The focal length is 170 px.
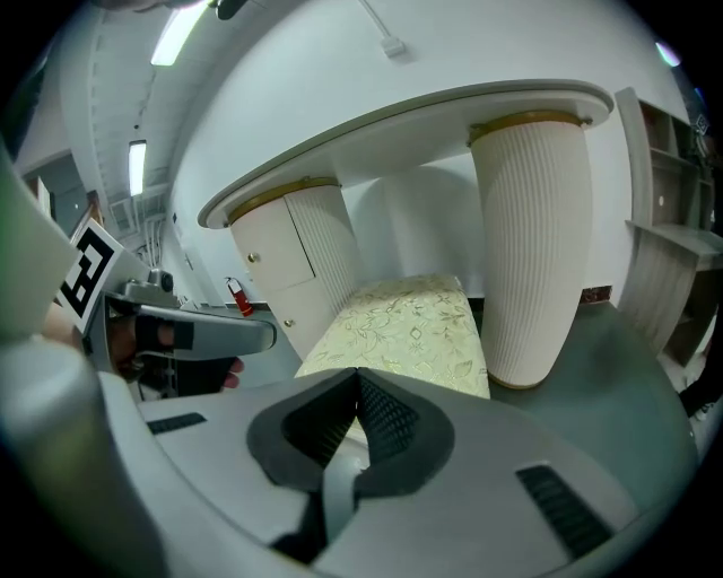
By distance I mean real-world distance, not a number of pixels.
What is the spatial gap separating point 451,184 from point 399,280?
1.678 feet

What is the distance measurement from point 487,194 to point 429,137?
17.9cm

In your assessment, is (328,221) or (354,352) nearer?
(354,352)

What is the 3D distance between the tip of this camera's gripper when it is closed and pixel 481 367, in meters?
0.15

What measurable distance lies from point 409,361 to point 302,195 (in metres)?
0.42

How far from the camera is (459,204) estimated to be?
60.2cm

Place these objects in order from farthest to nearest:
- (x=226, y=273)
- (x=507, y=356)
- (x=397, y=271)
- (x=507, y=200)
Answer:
(x=226, y=273) → (x=397, y=271) → (x=507, y=356) → (x=507, y=200)

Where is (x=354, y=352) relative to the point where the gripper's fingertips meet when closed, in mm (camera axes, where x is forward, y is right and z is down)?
(118, -2, 39)

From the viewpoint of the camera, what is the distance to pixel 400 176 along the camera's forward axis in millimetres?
642

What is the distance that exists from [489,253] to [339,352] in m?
0.43

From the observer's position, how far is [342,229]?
0.49 m

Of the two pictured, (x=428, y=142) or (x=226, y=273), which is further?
(x=226, y=273)

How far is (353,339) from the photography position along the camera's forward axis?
251mm

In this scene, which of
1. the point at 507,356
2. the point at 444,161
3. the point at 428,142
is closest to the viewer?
the point at 428,142

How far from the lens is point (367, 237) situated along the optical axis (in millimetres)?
833

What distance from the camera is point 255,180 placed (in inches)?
10.96

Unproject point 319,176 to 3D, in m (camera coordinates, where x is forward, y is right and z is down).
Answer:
(0.391, -0.106, -0.281)

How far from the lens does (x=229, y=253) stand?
4.943 ft

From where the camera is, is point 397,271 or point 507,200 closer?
point 507,200

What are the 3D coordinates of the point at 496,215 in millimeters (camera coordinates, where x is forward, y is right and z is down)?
(297, 295, -153)

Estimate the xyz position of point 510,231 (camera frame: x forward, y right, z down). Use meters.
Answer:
(0.280, 0.311, -0.112)

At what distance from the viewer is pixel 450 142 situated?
12.93 inches

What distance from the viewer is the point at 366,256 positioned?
0.89m

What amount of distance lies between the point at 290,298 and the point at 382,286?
259 millimetres

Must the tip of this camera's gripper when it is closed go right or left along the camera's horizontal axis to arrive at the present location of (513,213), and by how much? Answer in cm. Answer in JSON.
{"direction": "right", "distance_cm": 30.9}

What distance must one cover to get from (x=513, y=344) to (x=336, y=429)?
1.652 feet

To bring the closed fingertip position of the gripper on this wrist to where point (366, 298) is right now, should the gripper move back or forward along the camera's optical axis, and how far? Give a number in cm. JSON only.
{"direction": "forward", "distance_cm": 25.1}
